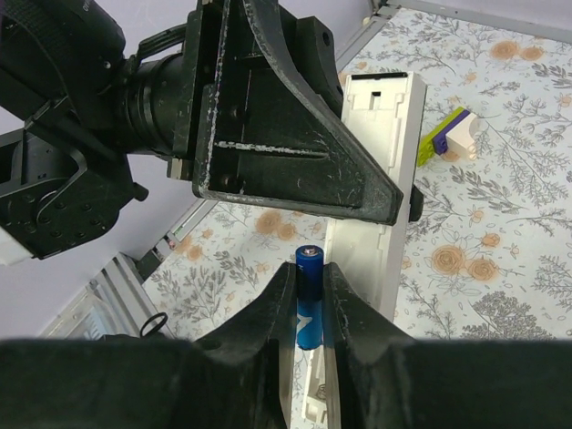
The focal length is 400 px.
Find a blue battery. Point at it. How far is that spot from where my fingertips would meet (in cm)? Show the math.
Where the fingertips would meet: at (309, 271), depth ≈ 14.9 cm
Blue battery: at (309, 255), depth ≈ 14.6 cm
Forward = object depth − fingertip depth = 14.6 − 14.9 = -0.3 cm
Right of the fingertips ≈ 0.0 cm
Down from the fingertips ≈ -0.6 cm
Straight-line distance = √(forward² + right² + down²) = √((-0.3)² + 0.0² + (-0.6)²) = 0.7 cm
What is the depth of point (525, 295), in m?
0.433
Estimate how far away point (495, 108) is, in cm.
55.8
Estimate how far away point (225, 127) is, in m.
0.170
